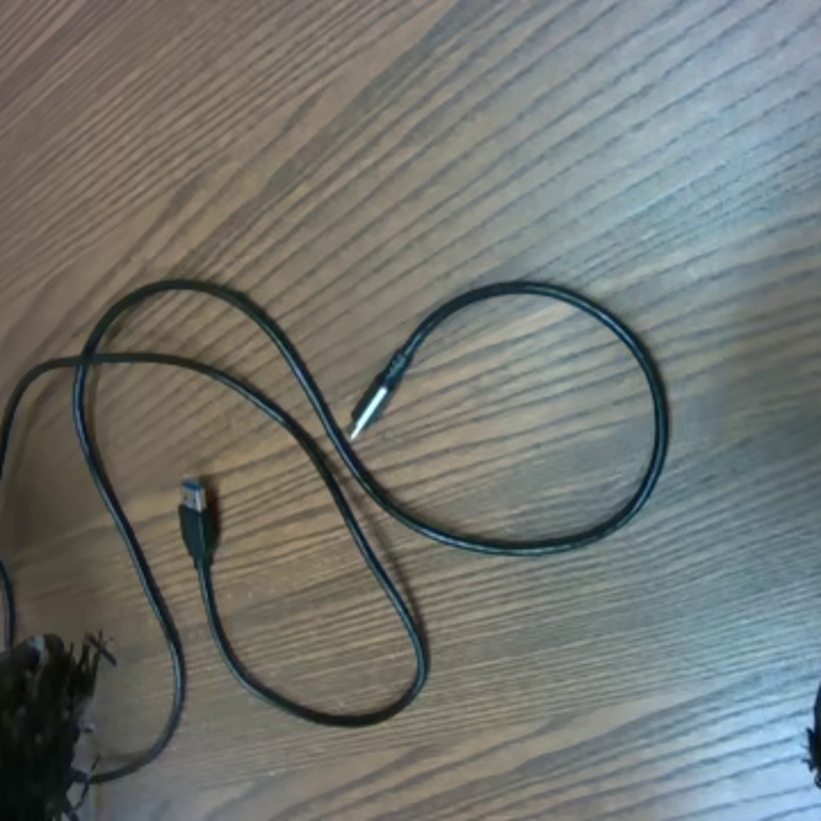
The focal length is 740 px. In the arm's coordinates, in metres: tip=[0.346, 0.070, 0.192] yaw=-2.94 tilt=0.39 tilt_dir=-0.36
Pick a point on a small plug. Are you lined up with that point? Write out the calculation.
Small plug: at (201, 523)
Where the gripper would land: (641, 390)
Error right in the picture ~ -0.205 m
Error up in the picture ~ -0.082 m
Picture right, in the arm's axes = (cos(yaw), sin(yaw)) = (cos(-2.94), sin(-2.94)) = (-0.980, -0.200)
Picture up, in the arm's axes = (-sin(yaw), cos(yaw)) = (0.200, -0.980)
Move = error right * picture right + error up * picture up = -0.205 * (-0.980, -0.200) + (-0.082) * (0.200, -0.980) = (0.184, 0.121) m
New position = tip + move = (0.346, 0.070) + (0.184, 0.121) = (0.530, 0.191) m
Length of the move = sqrt(0.184**2 + 0.121**2) = 0.220 m
Lined up (within 0.02 m)? 0.220 >= 0.02, so no
